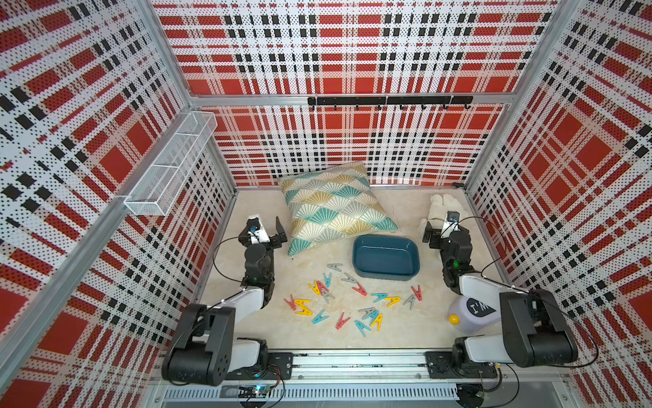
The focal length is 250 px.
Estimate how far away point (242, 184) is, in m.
1.289
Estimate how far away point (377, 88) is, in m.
0.910
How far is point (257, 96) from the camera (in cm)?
91.7
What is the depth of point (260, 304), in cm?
63.6
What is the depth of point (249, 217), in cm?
72.9
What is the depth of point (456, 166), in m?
1.201
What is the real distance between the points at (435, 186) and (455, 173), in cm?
11.2
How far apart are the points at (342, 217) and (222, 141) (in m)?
0.628
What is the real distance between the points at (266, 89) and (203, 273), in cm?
75.8
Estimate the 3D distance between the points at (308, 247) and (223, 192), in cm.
58.9
